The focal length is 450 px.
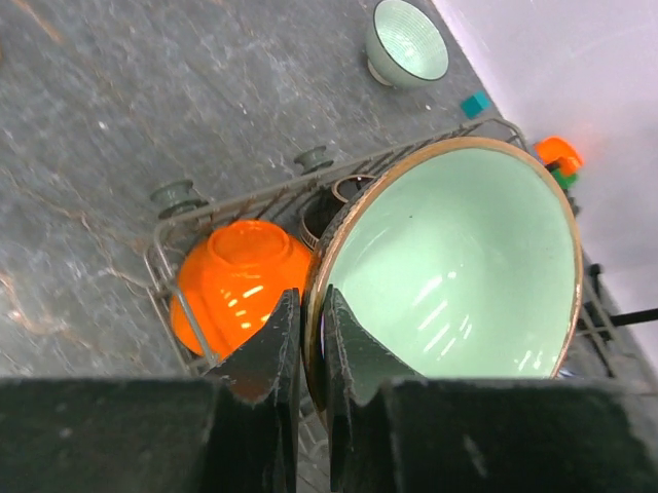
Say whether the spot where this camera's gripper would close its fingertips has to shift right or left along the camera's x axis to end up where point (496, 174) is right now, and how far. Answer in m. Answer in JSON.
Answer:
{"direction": "right", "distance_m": 0.065}

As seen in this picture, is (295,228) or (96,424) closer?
(96,424)

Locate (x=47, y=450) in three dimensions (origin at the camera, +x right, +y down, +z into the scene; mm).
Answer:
(-20, 14, 31)

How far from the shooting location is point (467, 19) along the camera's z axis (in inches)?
26.95

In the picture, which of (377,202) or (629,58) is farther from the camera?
(629,58)

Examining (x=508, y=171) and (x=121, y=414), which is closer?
(x=121, y=414)

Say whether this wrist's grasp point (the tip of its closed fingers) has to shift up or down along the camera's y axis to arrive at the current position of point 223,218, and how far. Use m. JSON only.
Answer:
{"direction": "up", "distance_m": 0.037}

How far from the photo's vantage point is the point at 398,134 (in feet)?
1.771

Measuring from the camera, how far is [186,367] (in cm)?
32.5

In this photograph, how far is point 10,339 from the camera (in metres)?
0.281

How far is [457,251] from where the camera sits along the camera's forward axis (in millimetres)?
186

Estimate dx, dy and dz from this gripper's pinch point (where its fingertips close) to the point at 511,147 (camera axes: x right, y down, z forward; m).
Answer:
(0.067, -0.051, 0.002)

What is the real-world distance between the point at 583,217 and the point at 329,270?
2.251 ft

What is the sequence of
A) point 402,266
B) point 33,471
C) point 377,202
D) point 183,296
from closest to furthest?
point 33,471
point 377,202
point 402,266
point 183,296

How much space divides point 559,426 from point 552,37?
2.362 feet

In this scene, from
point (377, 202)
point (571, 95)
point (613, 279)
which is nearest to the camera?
point (377, 202)

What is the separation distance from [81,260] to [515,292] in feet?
0.948

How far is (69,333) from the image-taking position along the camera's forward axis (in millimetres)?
299

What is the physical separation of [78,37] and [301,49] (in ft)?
0.749

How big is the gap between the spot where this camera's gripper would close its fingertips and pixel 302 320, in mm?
38

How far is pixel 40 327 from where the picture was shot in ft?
0.958

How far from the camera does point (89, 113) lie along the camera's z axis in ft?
1.160

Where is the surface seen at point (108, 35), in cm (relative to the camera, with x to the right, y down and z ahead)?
(-19.4, -18.6, 38.3)

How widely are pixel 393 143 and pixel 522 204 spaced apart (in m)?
0.375

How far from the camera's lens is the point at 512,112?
27.47 inches

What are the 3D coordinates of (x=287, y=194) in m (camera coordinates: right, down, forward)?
(-0.032, -0.040, 0.340)

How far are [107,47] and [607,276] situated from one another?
0.738 m
